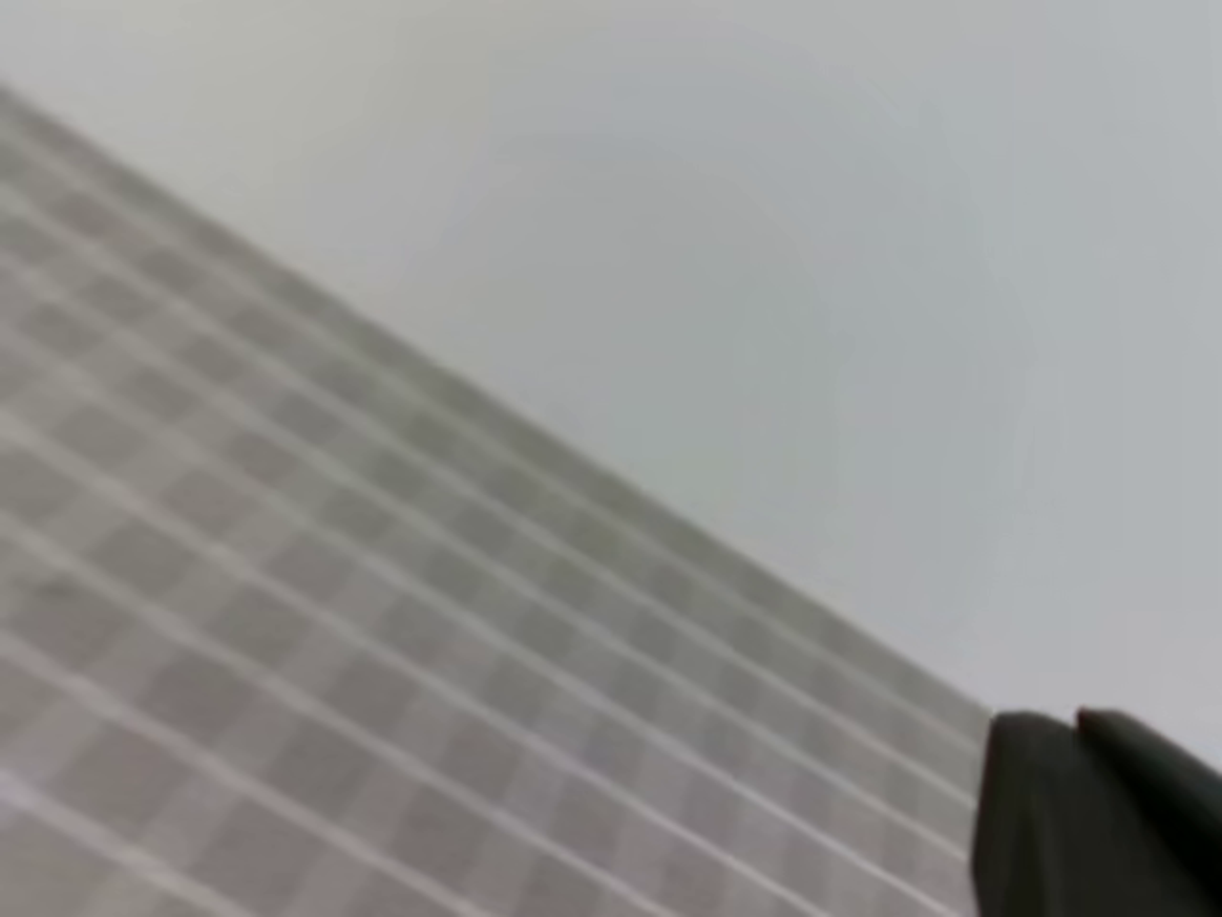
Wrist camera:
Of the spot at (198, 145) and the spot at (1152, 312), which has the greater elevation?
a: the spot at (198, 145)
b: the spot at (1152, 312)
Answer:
b
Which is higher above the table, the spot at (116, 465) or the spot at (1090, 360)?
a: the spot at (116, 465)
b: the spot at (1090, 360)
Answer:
b
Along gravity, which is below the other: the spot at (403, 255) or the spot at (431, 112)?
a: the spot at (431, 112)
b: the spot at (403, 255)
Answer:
b
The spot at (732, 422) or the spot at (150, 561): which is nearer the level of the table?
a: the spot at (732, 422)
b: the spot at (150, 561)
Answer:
b
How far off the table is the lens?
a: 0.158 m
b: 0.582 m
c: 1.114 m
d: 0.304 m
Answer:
d
